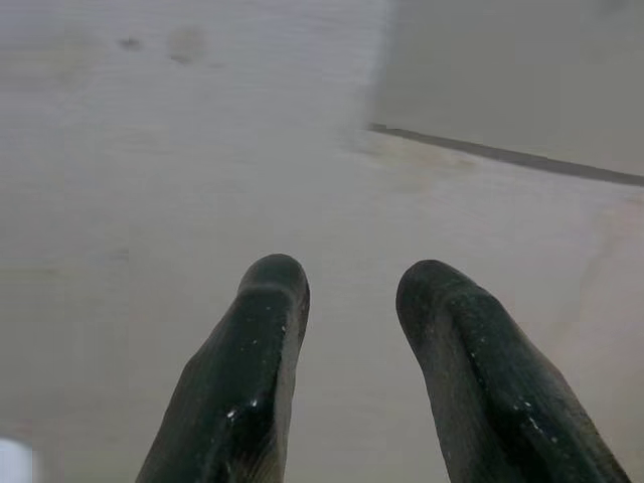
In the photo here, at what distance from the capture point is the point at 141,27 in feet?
0.882

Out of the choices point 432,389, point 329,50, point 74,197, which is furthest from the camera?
point 74,197

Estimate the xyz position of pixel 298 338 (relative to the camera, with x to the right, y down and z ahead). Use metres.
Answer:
(-0.006, 0.020, 0.085)

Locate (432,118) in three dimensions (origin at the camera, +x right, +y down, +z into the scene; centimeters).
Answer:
(7.9, -9.1, 30.4)

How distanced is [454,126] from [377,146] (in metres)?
0.059

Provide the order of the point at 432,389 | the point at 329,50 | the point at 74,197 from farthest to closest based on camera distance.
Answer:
the point at 74,197, the point at 329,50, the point at 432,389

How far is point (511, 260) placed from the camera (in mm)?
375

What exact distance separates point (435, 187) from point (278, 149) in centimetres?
13.0

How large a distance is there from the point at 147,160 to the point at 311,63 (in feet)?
0.476

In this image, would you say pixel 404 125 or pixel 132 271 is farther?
pixel 132 271

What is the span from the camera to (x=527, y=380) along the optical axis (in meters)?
0.059

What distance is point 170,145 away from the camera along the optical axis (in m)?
0.310

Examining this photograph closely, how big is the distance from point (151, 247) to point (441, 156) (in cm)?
25.4

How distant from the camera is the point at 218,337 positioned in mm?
67

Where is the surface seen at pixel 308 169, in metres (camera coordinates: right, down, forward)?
(-0.013, -0.056, 0.323)

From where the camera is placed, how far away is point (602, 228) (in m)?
0.362

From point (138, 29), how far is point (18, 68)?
0.089m

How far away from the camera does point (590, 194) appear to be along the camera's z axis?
1.125ft

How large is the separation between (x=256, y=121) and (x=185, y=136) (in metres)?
0.055

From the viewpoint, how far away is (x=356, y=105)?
298 mm

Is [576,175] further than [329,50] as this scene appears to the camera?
Yes

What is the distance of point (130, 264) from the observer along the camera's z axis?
36.4 centimetres
